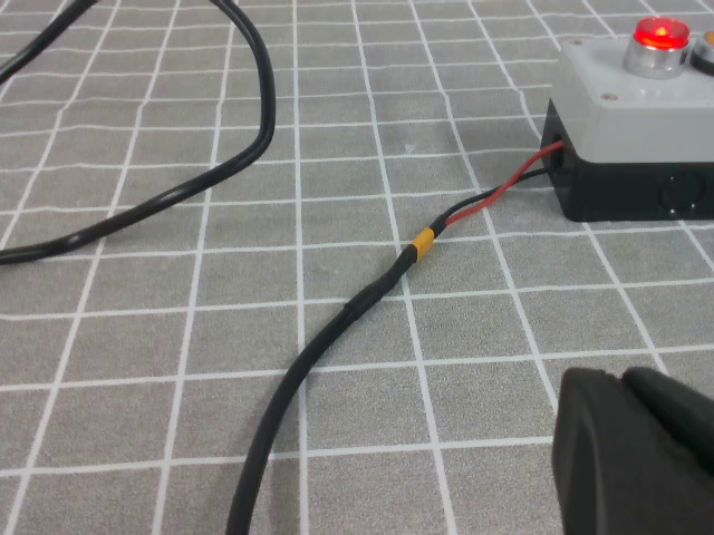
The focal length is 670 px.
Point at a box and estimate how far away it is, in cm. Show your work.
Pixel: (635, 122)
Opposite edges: (627, 41), (627, 220)
Span in the image = 220 - 41 = 179 px
Real span ≈ 8.5 cm
Distance = focal length * real span / span in the image = 670 * 8.5 / 179 = 31.8 cm
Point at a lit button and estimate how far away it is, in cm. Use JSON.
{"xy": [662, 37], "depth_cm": 30.8}
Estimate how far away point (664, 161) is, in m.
0.319
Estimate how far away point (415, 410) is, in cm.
25.9
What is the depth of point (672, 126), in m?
0.306
